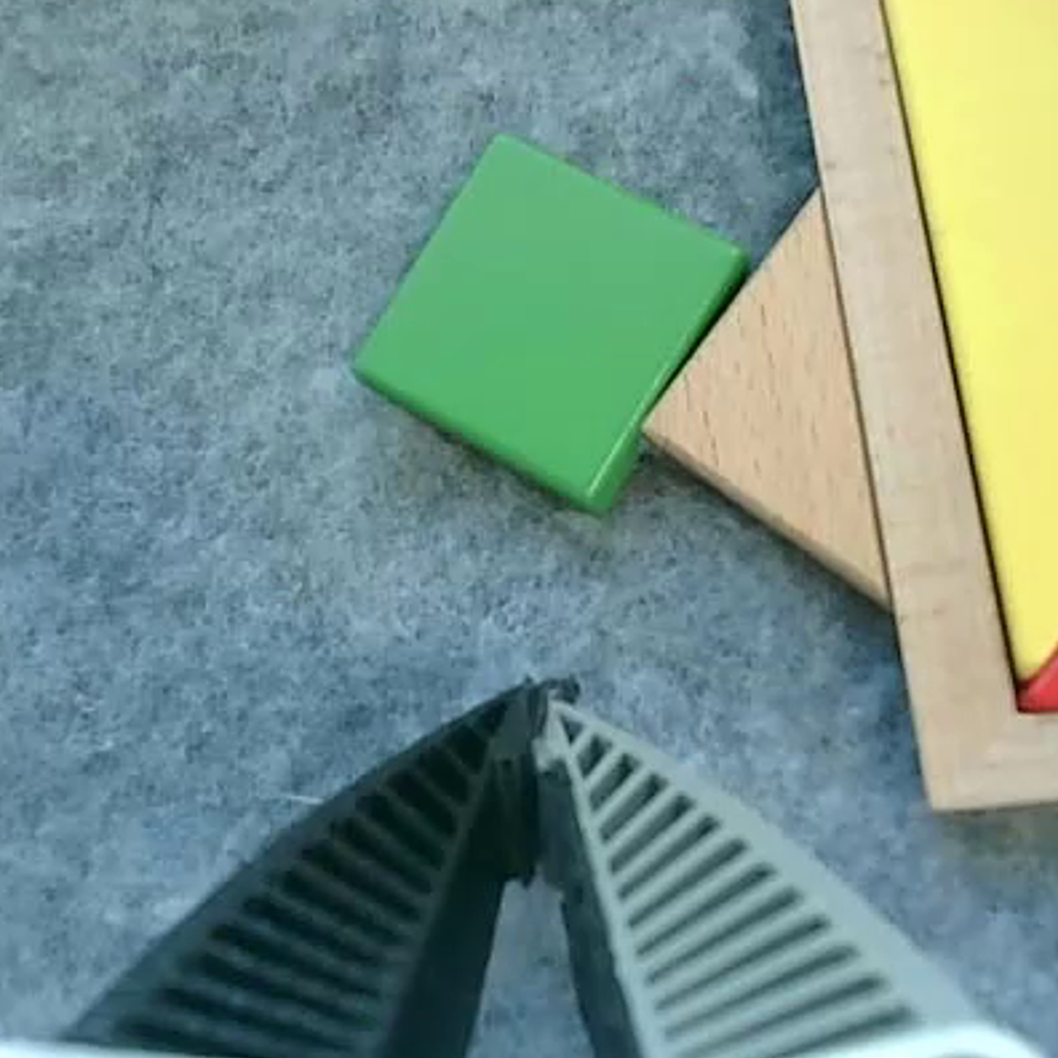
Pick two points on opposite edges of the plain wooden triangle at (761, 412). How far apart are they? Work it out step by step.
Physical size ≈ 2.4 cm
Edges: (645, 433), (853, 397)
Size in pixels = √((853 - 645)² + (433 - 397)²) = 211 px
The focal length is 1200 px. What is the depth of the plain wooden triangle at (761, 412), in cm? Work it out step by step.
Distance = focal length × physical size / size in pixels = 1200 × 2.4 / 211 = 13.6 cm
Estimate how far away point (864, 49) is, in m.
0.14
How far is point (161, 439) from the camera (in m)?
0.17
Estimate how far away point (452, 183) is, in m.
0.16
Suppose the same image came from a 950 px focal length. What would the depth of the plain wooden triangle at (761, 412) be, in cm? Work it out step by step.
Distance = focal length × physical size / size in pixels = 950 × 2.4 / 211 = 10.8 cm
